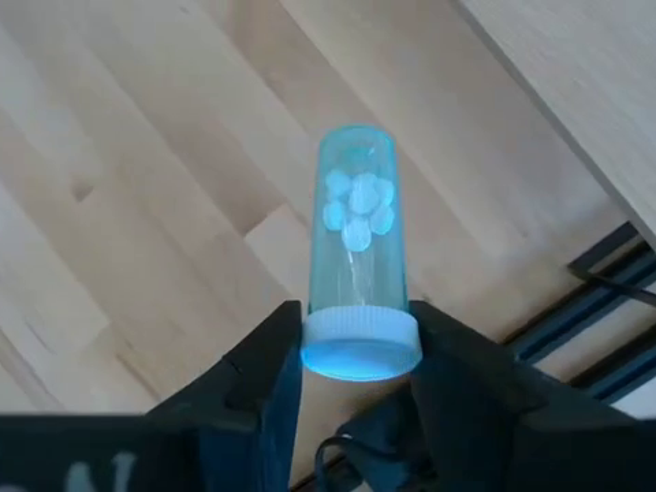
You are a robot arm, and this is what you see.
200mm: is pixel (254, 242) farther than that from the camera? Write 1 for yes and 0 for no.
1
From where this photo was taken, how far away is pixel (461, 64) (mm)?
Depth: 322mm.
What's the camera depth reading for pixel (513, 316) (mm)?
Somewhere near 335mm.
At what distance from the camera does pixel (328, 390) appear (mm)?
It's 357mm away.
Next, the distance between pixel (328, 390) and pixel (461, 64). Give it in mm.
Approximately 268mm.
